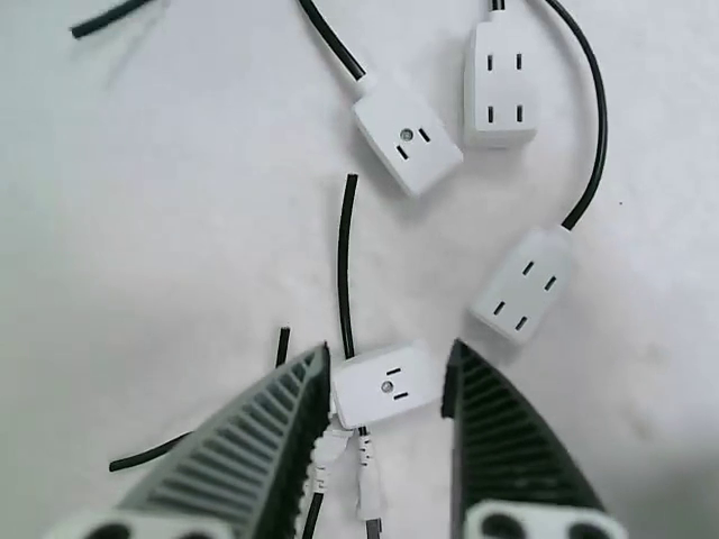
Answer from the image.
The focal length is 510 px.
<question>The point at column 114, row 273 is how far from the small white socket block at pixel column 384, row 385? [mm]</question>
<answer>152</answer>
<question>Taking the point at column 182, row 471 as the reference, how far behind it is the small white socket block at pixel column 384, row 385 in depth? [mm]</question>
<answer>154</answer>
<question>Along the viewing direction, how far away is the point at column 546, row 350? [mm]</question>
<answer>245</answer>
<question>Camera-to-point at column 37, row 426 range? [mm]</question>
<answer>288</answer>
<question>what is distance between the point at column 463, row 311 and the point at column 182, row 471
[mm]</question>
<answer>178</answer>
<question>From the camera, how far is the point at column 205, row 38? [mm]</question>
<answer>238</answer>
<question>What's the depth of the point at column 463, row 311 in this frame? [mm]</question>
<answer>246</answer>
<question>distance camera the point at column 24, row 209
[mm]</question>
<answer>267</answer>
